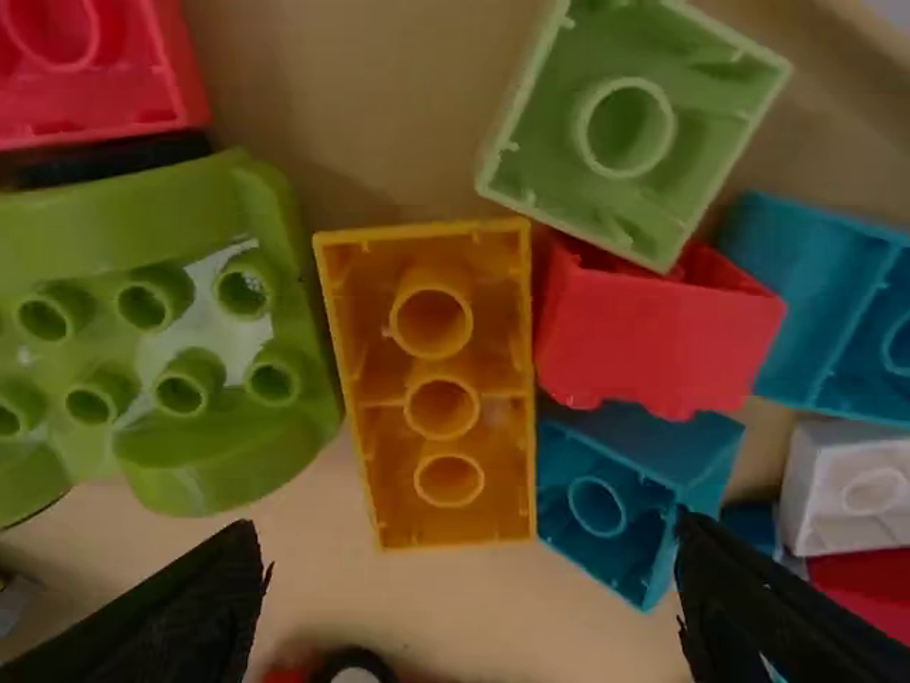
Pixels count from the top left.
(1) Which lies at a smaller distance from the gripper's fingertips, the red block seen at (647,335) or the light green block seen at (633,128)?
A: the red block
B: the light green block
Solution: A
(2) Does a move to the right take the gripper away from the teal block seen at (605,485)?
A: Yes
B: No
Solution: B
(3) Toward the red block seen at (647,335): must the orange-yellow block seen at (442,386) shift left or right in the frame?
A: right
B: left
Solution: A
(4) Direction in the image for moving the light green block seen at (633,128) to the teal block seen at (605,485)? Choose up or down.
A: up
B: down
Solution: B
(5) In image coordinates, must the orange-yellow block seen at (442,386) move up or down to reach the light green block seen at (633,128)?
A: up
B: down
Solution: A
